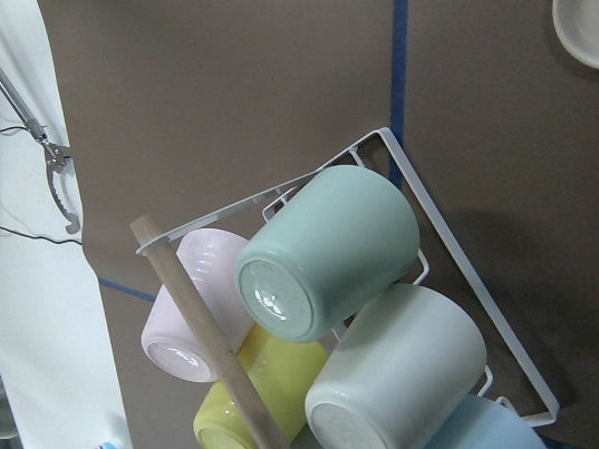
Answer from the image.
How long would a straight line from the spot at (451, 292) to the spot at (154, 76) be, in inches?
12.8 in
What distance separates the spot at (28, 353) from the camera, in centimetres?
111.6 cm
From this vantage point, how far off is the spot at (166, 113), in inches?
19.2 in
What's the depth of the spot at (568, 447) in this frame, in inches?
13.9 in
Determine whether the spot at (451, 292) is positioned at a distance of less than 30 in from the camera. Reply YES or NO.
YES
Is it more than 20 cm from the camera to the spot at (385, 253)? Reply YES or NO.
YES
